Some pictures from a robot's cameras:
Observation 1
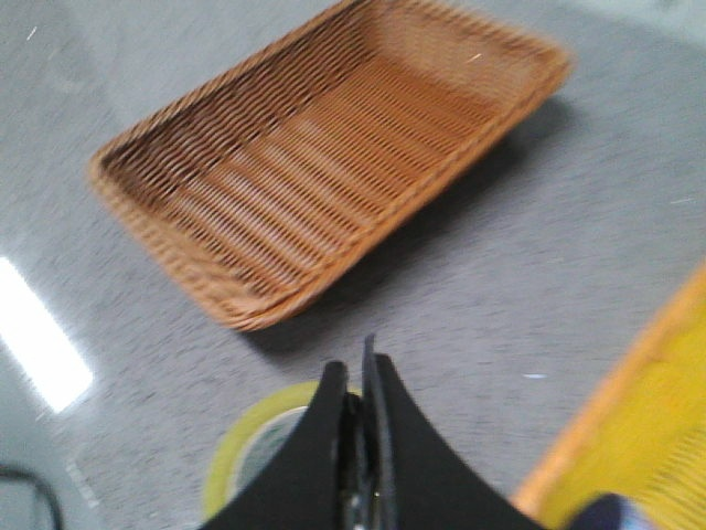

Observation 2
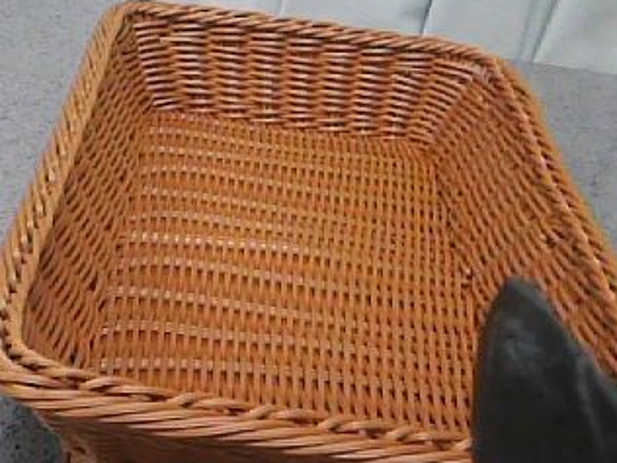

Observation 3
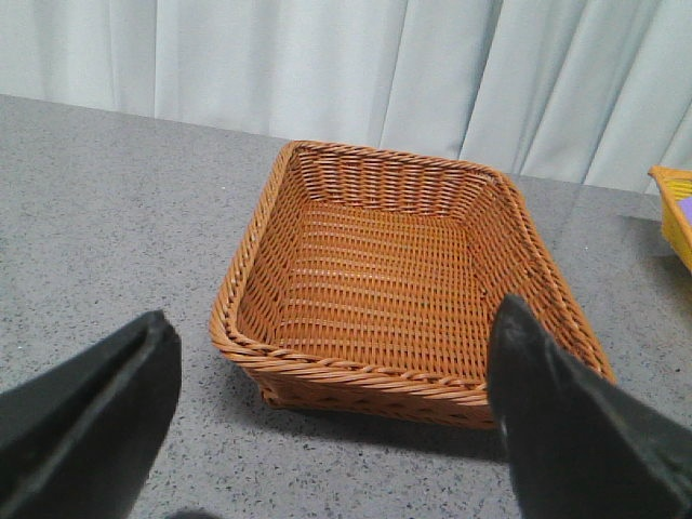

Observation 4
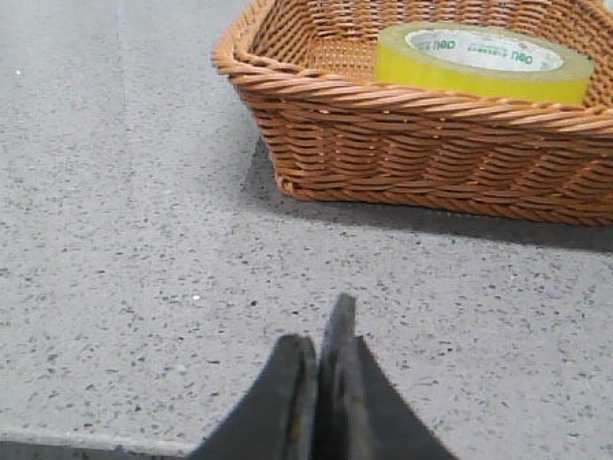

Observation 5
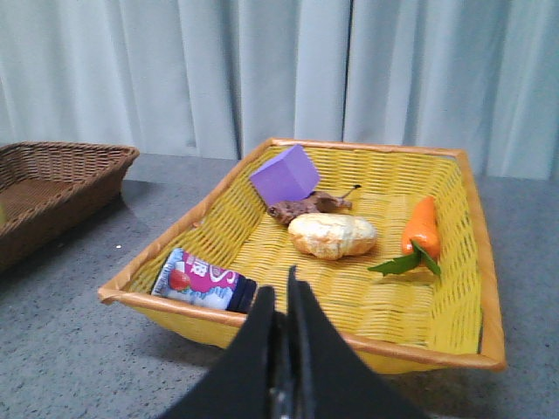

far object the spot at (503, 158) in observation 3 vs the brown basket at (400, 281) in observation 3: the spot at (503, 158) in observation 3
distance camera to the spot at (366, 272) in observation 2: 47 cm
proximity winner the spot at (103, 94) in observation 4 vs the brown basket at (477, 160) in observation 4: the brown basket at (477, 160) in observation 4
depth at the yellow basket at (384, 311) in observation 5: 40 cm
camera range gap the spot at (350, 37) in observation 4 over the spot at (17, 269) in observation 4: 31 cm
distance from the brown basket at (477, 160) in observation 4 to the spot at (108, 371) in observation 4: 17 cm
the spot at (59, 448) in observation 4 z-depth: 18 cm
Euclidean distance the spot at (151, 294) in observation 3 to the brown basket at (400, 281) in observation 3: 21 cm
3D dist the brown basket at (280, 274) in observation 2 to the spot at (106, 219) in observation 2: 9 cm
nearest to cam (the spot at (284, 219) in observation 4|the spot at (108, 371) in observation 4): the spot at (108, 371) in observation 4
